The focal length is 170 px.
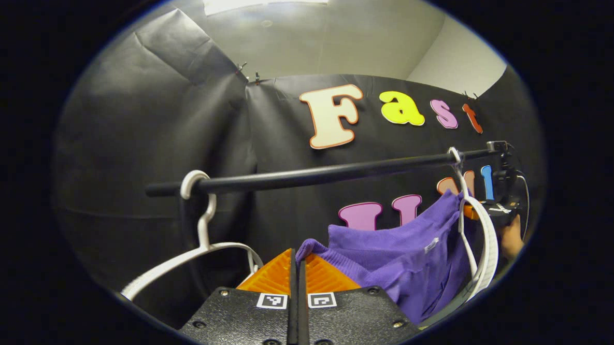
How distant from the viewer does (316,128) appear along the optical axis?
0.62 meters

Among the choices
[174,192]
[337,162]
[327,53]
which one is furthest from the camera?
[327,53]

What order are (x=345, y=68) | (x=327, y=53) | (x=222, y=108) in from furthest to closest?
(x=345, y=68) → (x=327, y=53) → (x=222, y=108)

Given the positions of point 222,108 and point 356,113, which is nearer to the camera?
point 222,108

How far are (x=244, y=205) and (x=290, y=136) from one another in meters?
0.34

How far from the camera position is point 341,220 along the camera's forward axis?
52.1cm

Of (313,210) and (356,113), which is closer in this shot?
(313,210)

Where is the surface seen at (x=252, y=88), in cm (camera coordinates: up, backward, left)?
(48.5, -71.2, 27.4)

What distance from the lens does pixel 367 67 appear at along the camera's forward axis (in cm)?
149.4

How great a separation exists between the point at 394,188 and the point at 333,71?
173.5cm

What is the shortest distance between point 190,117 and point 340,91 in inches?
23.01

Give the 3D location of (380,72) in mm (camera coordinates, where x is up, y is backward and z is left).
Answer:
(1386, -1539, -925)

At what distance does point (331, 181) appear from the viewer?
153 mm

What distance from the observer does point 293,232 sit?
481 mm

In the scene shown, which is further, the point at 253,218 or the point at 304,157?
the point at 304,157

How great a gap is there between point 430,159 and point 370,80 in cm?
74.1

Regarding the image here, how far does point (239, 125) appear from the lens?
0.51 metres

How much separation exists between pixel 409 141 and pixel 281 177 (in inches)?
24.91

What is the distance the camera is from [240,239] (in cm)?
40.8

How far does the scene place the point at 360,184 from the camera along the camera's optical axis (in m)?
0.55

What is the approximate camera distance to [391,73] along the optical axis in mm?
1524

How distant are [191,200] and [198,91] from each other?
39.9 centimetres

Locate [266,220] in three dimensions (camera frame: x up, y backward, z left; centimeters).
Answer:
(-16.9, -47.6, 12.2)
